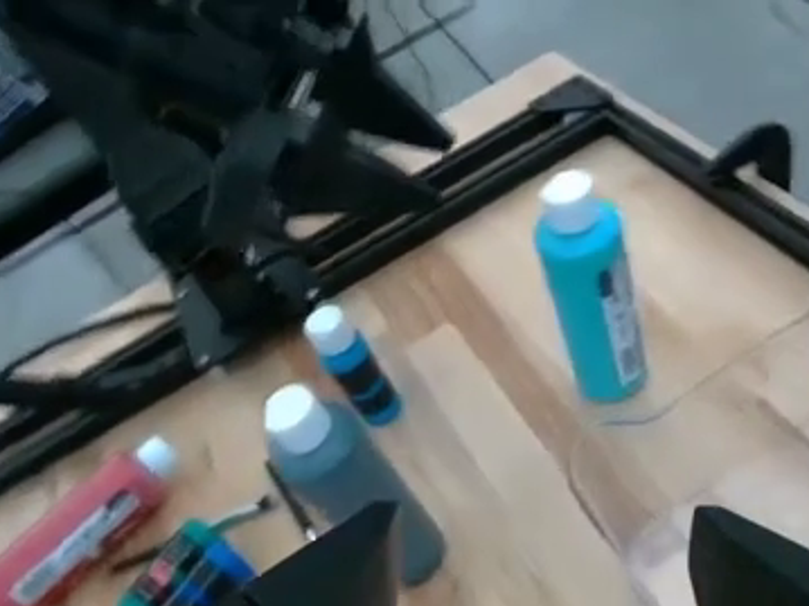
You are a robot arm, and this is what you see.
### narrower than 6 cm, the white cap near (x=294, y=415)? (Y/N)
Y

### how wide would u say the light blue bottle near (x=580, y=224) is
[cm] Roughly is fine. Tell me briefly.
Close to 5 cm.

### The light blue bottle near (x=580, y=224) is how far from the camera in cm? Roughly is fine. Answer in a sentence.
Its depth is about 39 cm.

